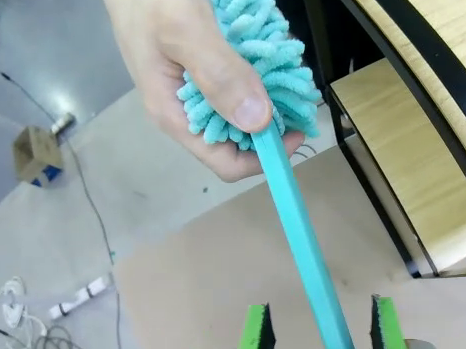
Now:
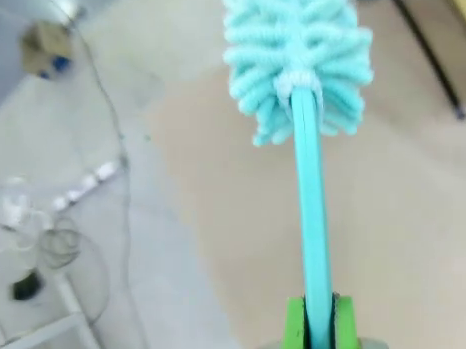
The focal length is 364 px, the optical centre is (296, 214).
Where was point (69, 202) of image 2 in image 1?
[62, 312]
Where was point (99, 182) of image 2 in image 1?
[91, 296]
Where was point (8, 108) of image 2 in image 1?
[2, 210]
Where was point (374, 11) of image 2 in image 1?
[323, 167]
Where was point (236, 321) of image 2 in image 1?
out of view
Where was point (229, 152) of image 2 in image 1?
[190, 315]
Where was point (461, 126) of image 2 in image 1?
[415, 282]
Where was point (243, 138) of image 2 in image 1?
[202, 303]
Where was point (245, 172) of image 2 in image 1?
[205, 335]
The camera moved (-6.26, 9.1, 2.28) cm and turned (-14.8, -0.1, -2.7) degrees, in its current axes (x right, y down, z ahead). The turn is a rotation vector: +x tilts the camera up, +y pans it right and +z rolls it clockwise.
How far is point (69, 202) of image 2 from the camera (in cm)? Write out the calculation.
In image 1: (62, 312)
Lens distortion: too large to triangulate
Estimated depth ≈ 153.8 cm
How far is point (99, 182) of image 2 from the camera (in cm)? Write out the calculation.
In image 1: (91, 296)
Lens distortion: too large to triangulate
Estimated depth ≈ 149.2 cm
